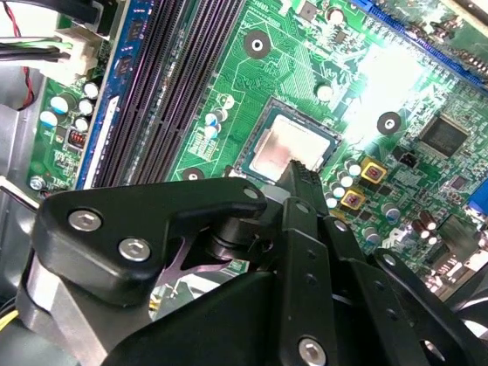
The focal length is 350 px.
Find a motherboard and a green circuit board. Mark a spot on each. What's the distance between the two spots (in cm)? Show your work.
Motherboard: pixel (422, 126), depth ~ 17.4 cm
Green circuit board: pixel (375, 73), depth ~ 16.1 cm
Difference in the image plane ~ 3.5 cm
Depth difference = 17.4 - 16.1 = 1.3 cm
Distance = sqrt(difference in the image plane**2 + depth difference**2) = sqrt(3.5**2 + 1.3**2) = 3.7 cm
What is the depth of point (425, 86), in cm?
16.4
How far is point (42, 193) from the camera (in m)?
0.186
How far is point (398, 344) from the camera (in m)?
0.076
